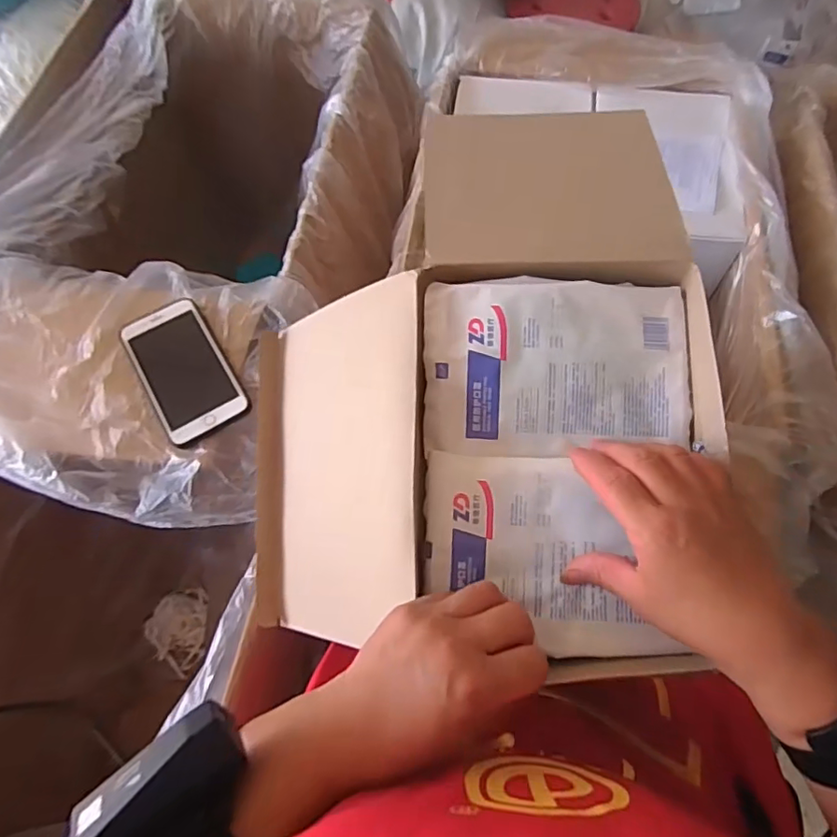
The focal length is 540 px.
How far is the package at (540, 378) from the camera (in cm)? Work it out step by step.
Opposite edges: (423, 366), (689, 368)
Real size across the line of sight ≈ 19.0 cm
Apparent size = √((689 − 423)² + (368 − 366)²) = 266 px
Depth = focal length × real size ÷ apparent size = 540 × 19.0 ÷ 266 = 38.6 cm
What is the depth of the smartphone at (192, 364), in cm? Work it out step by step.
Opposite edges: (152, 312), (213, 434)
Real size across the line of sight ≈ 13.6 cm
Apparent size = √((213 − 152)² + (434 − 312)²) = 136 px
Depth = focal length × real size ÷ apparent size = 540 × 13.6 ÷ 136 = 54.0 cm
